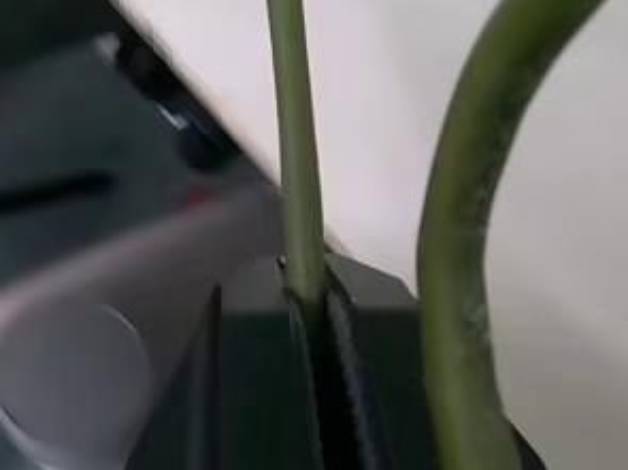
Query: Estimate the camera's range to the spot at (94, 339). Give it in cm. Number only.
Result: 29.5
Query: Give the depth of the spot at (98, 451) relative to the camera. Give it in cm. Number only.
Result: 28.4
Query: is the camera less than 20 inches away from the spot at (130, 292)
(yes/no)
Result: Yes.
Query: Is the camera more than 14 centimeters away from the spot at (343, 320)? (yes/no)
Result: No.
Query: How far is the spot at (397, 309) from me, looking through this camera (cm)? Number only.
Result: 7.8
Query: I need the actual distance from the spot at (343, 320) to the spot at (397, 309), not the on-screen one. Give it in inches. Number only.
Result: 0.2
